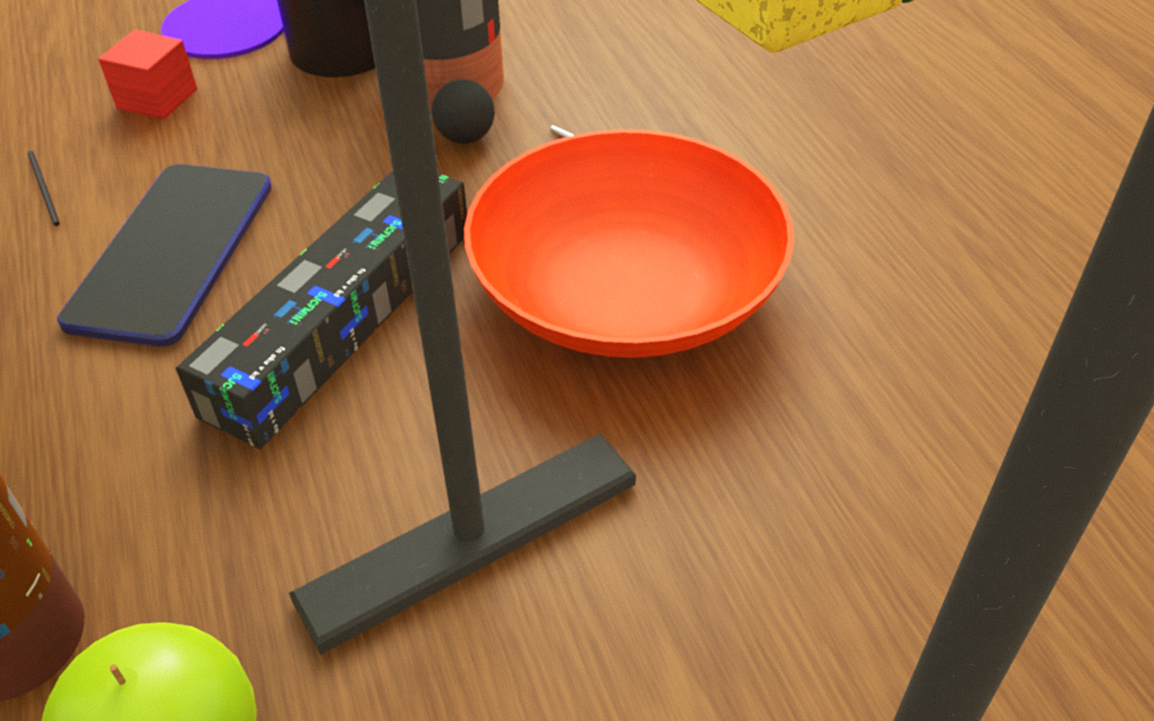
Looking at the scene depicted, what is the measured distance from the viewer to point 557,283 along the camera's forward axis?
616 mm

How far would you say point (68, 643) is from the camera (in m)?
0.47

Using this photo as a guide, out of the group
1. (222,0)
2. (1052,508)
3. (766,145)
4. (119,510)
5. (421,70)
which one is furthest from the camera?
(222,0)

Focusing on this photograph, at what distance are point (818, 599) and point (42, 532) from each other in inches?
13.84

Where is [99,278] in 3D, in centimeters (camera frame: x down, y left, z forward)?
(-4.6, 26.5, 61.9)

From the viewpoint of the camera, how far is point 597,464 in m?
0.52

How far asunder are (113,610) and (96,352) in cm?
16.4

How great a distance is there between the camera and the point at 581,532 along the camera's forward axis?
0.51 metres

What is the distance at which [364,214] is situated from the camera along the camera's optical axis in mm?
606

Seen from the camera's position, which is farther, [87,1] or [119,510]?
[87,1]

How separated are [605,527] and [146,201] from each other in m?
0.35

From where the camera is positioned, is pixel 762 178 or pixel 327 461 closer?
pixel 327 461

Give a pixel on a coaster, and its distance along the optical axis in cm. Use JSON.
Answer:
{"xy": [224, 26], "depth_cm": 81.0}

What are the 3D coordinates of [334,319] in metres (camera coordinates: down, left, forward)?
(-0.021, 0.122, 0.559)

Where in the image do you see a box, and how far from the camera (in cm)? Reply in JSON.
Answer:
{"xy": [309, 317], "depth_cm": 55.1}

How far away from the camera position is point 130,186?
2.259ft

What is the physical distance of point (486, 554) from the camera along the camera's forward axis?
0.49 metres

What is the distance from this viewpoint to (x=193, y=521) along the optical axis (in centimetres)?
51.5

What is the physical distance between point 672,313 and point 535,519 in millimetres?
156
